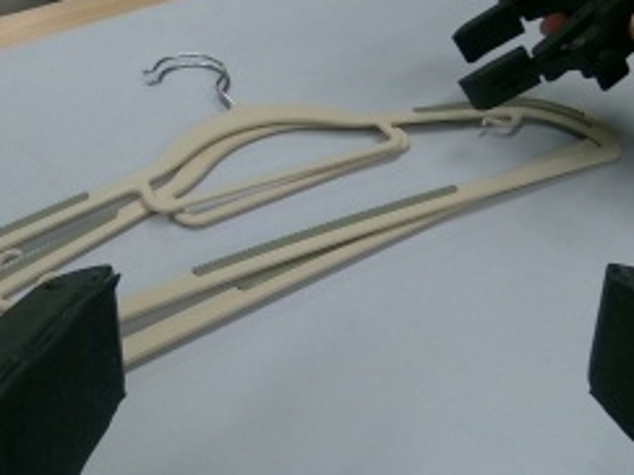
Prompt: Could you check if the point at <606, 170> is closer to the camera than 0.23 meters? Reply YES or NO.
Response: NO

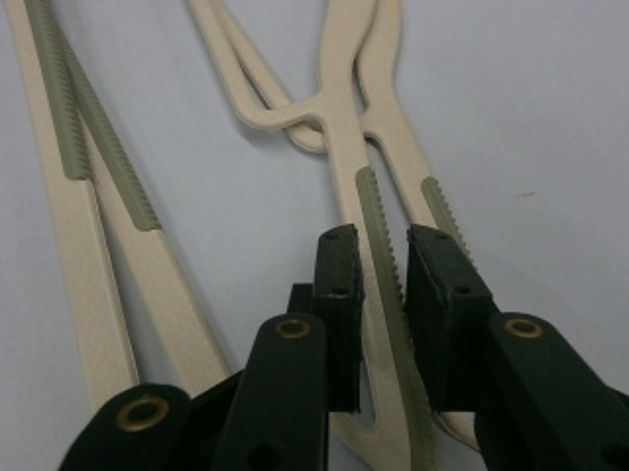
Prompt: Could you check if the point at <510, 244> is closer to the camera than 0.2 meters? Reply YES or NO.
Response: YES

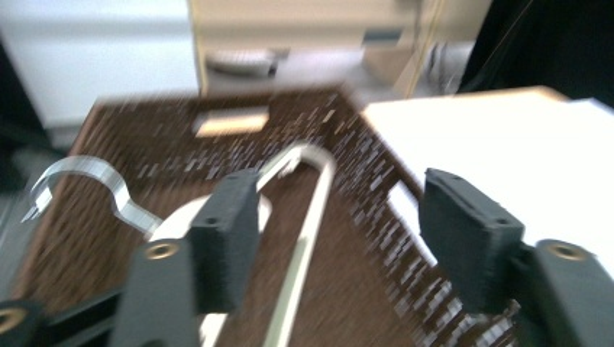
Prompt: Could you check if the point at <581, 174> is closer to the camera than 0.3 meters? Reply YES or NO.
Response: NO

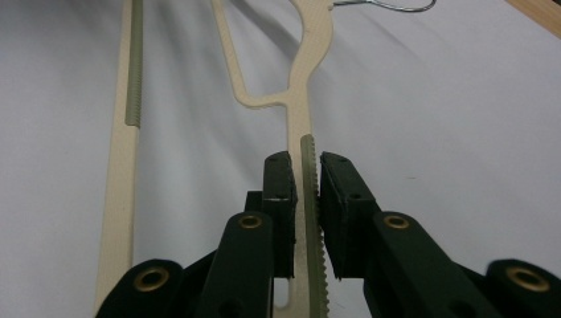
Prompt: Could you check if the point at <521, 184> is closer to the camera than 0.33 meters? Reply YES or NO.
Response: YES

